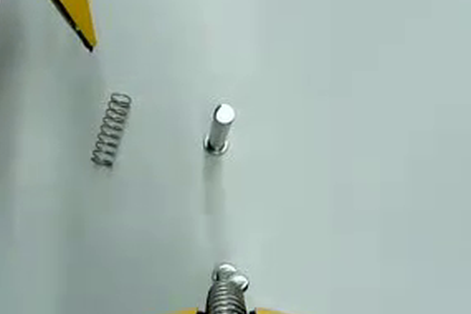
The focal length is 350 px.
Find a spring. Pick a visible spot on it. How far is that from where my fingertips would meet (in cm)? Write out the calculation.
Where the fingertips would meet: pixel (238, 307), depth ~ 12.5 cm
Spring: pixel (113, 126), depth ~ 24.0 cm
Ahead = object depth - fingertip depth = 24.0 - 12.5 = 11.5 cm
Right of the fingertips ~ -8.6 cm
Down from the fingertips ~ -7.7 cm
Straight-line distance = sqrt(ahead**2 + right**2 + down**2) = sqrt(11.5**2 + (-8.6)**2 + (-7.7)**2) = 16.3 cm
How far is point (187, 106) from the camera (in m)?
0.25
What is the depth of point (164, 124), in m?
0.25
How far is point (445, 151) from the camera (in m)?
0.27
